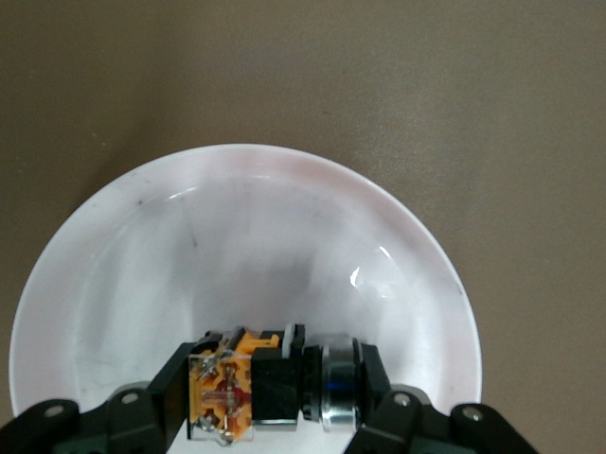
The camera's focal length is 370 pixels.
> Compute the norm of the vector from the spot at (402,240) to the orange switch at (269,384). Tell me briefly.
My estimate is 0.076 metres.
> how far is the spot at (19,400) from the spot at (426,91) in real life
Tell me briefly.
Close to 0.209 metres.
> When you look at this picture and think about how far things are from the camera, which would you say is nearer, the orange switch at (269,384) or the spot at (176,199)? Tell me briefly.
The nearer one is the orange switch at (269,384).
